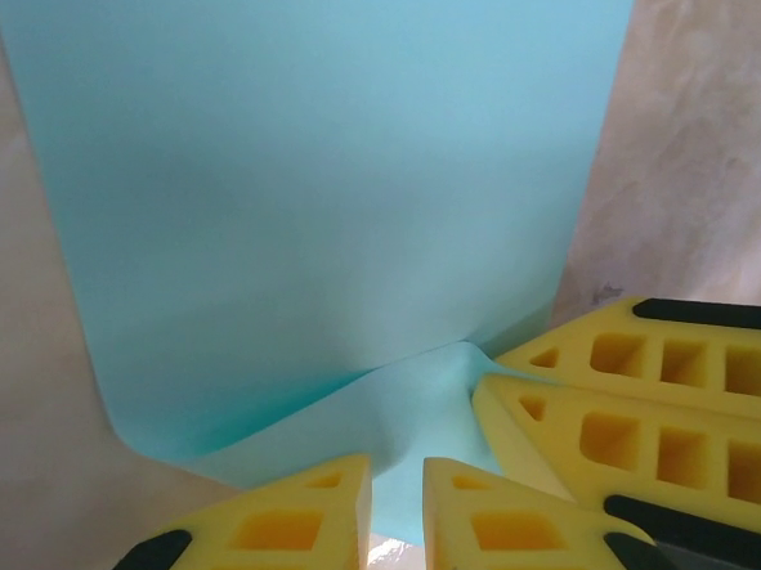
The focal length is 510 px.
How far to the side of the end effector does the turquoise paper at pixel (314, 184) lie?

1.3 cm to the left

Along the approach axis only, how far from the fingertips to the turquoise paper at pixel (314, 184)?

0.7 cm

As seen by the hand camera, should the hand move up or down to line up on the turquoise paper at pixel (314, 184)?
(A) up (B) down

A

